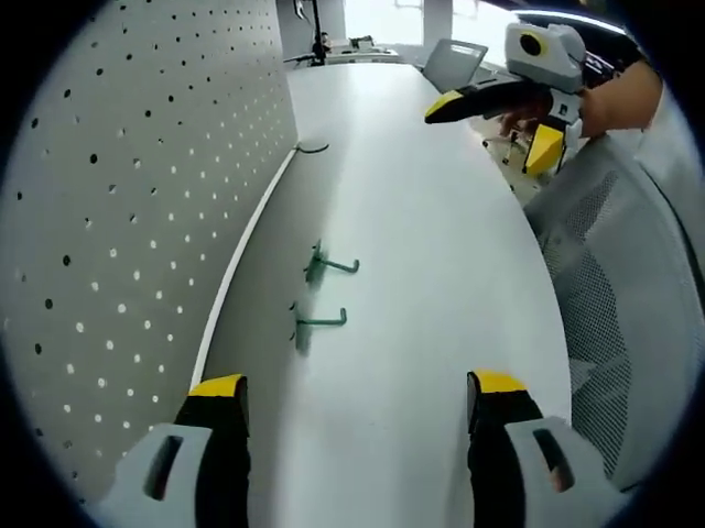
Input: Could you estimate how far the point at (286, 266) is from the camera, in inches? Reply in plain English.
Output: From the lens, the point at (286, 266) is about 8.8 in away.
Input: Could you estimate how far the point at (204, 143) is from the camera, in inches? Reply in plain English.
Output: From the lens, the point at (204, 143) is about 5.9 in away.
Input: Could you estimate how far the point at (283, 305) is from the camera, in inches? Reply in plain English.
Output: From the lens, the point at (283, 305) is about 7.9 in away.
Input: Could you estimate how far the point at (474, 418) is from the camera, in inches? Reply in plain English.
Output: From the lens, the point at (474, 418) is about 2.5 in away.
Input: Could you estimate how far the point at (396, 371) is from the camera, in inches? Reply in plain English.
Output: From the lens, the point at (396, 371) is about 6.5 in away.
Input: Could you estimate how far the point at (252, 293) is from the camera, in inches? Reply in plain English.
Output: From the lens, the point at (252, 293) is about 8.2 in away.
